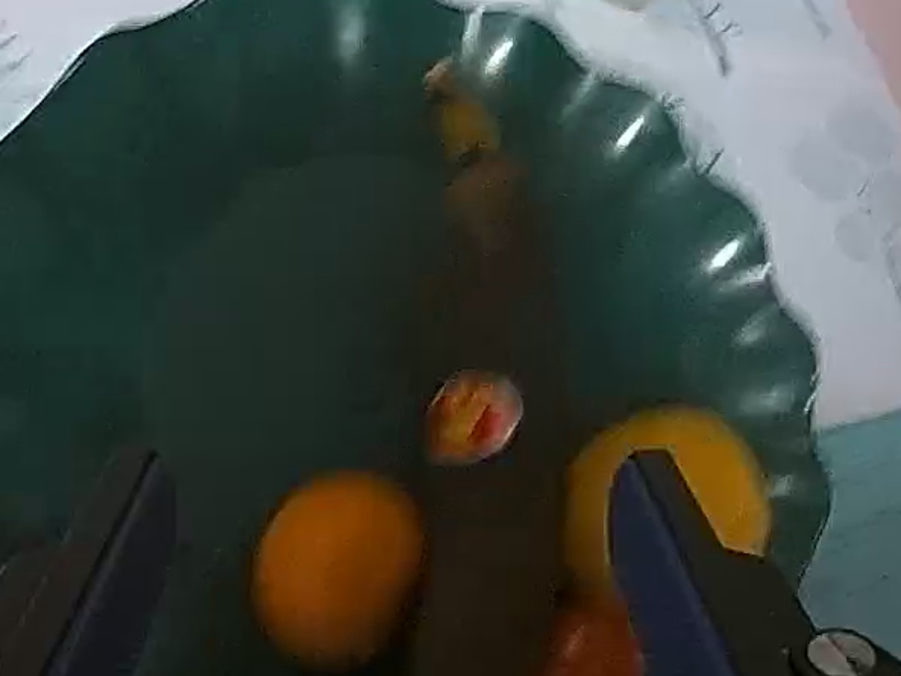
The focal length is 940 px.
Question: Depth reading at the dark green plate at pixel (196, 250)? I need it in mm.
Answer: 238

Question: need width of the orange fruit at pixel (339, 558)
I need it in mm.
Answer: 32

